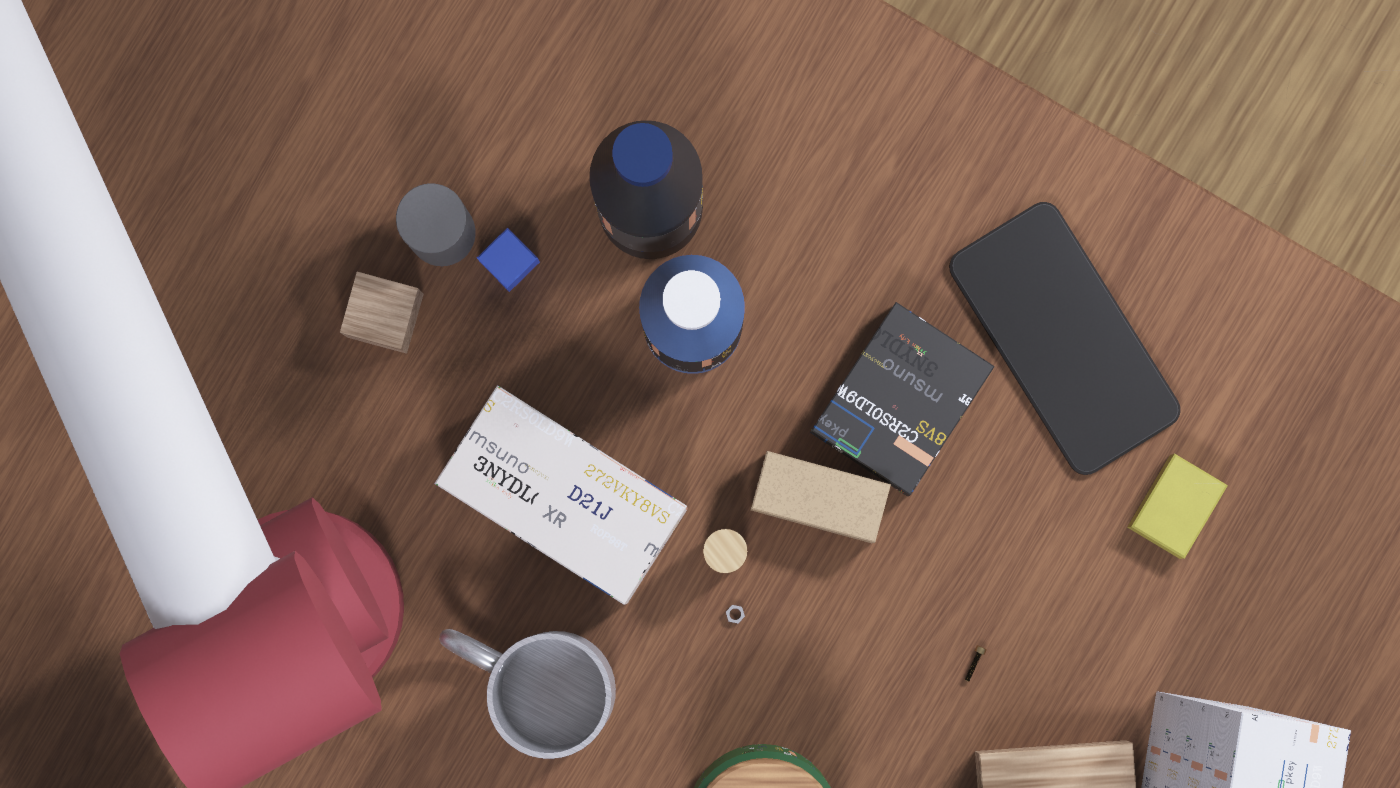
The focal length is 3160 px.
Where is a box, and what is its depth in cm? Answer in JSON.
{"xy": [820, 497], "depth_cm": 176.7}
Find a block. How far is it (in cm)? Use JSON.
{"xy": [508, 259], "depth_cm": 178.8}
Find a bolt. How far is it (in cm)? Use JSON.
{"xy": [975, 662], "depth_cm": 179.5}
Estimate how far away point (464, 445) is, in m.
1.73
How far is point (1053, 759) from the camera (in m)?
1.77
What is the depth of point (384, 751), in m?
1.80
